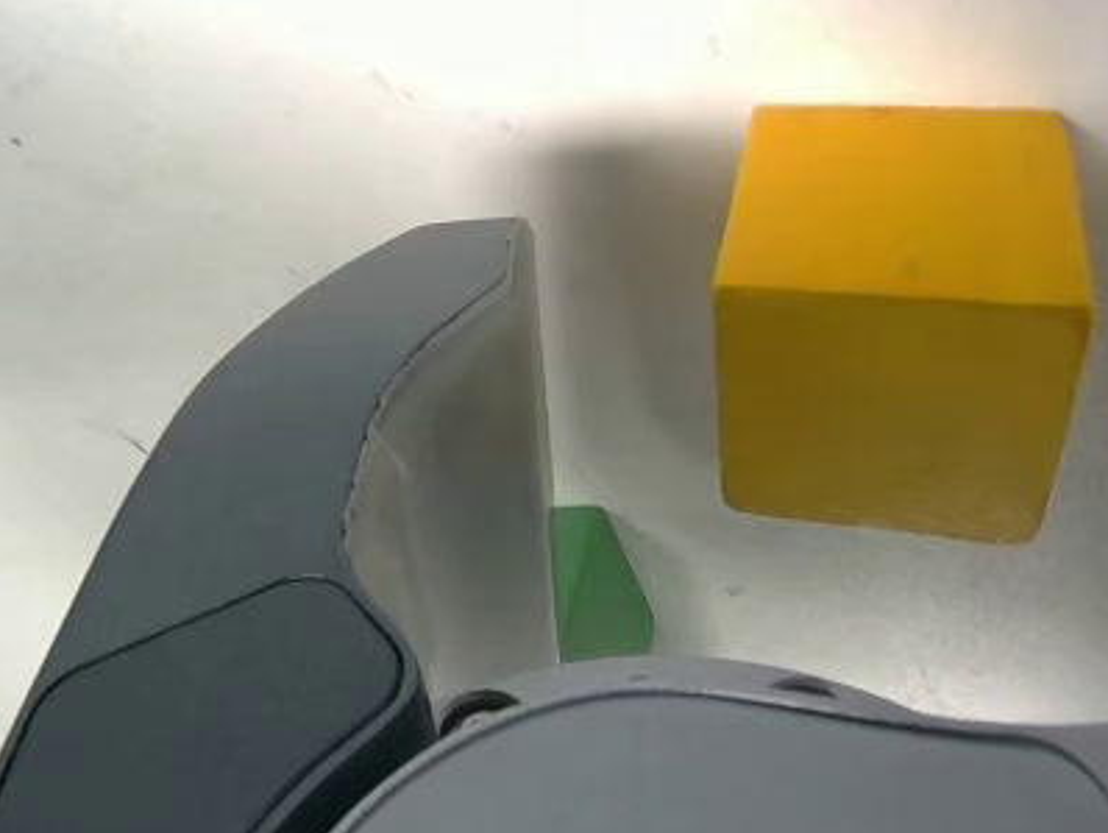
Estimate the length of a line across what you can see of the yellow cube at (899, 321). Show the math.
Actual span ~ 3.6 cm
Edge pixels: (716, 315), (1088, 329)
Span in the image = sqrt((1088 - 716)**2 + (329 - 315)**2) = 372 px
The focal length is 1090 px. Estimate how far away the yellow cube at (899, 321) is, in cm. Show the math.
Distance = focal length * actual span / span in the image = 1090 * 3.6 / 372 = 10.5 cm
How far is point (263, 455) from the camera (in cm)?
8.7
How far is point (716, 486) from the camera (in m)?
0.206
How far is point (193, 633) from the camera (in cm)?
7.3
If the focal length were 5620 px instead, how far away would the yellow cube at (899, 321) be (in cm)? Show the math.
Distance = focal length * actual span / span in the image = 5620 * 3.6 / 372 = 54.4 cm
